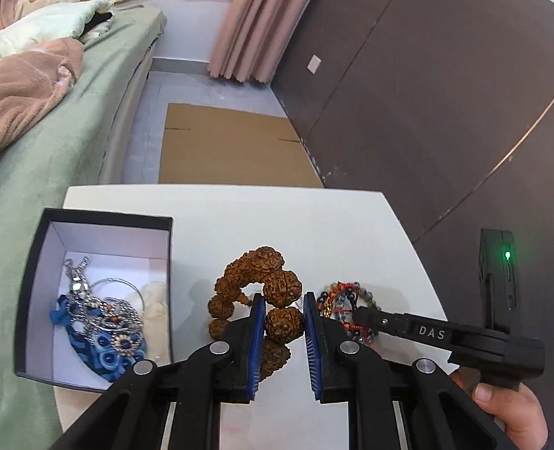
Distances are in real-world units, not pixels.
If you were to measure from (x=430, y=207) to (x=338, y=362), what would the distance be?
73.0 cm

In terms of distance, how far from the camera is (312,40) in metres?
1.134

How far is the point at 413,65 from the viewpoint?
641 mm

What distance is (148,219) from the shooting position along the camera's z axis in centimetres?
15.8

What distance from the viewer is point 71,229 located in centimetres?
14.3

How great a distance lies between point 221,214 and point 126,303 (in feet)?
0.428

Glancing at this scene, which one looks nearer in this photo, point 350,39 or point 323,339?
point 323,339

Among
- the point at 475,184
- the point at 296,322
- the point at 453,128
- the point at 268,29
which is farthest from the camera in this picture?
the point at 268,29

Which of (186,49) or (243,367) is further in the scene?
(186,49)

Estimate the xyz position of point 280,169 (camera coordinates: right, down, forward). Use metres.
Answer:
(0.015, -0.243, 1.076)

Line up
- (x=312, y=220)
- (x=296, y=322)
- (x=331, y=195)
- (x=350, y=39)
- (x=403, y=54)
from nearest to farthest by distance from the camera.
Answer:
(x=296, y=322) < (x=312, y=220) < (x=331, y=195) < (x=403, y=54) < (x=350, y=39)

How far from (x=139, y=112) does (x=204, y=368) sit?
127.0 cm

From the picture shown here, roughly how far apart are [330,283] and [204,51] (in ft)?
5.463

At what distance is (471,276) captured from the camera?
20.53 inches

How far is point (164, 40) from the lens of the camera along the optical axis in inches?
44.44

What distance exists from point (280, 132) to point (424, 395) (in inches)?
52.41

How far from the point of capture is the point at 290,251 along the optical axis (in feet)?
0.853

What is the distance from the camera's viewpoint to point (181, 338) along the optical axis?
170 mm

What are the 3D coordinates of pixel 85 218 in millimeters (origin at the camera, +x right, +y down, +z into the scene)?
(-136, -7, 142)

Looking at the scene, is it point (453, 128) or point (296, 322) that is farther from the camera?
point (453, 128)

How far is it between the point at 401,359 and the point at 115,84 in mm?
685

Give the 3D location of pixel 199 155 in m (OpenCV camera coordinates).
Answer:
(-0.310, -0.283, 0.956)

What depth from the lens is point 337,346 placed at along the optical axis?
0.078 meters
